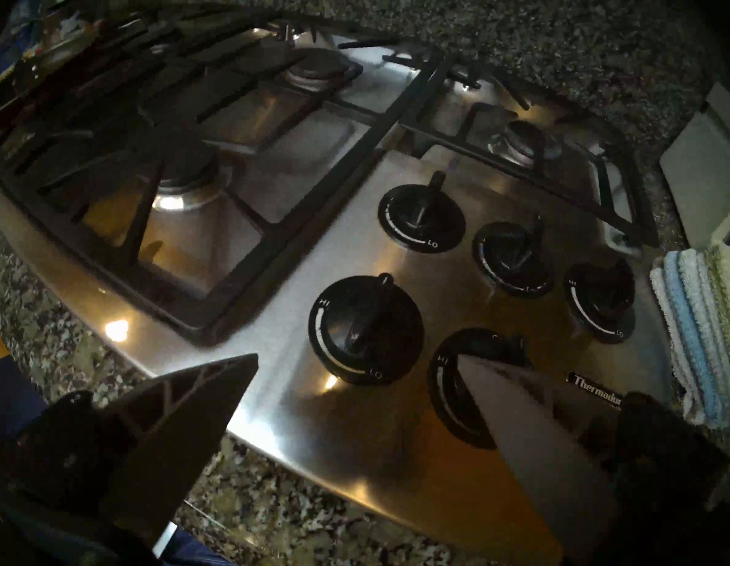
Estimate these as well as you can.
Going by depth from the camera, is the surface at 329,502 the nearer one relative to the surface at 449,22?
Yes
Depth to the surface at 585,158, please. Measure in mm.
Roughly 310 mm
What's the distance to the surface at 389,488 from the camera position in mm?
Roughly 137 mm
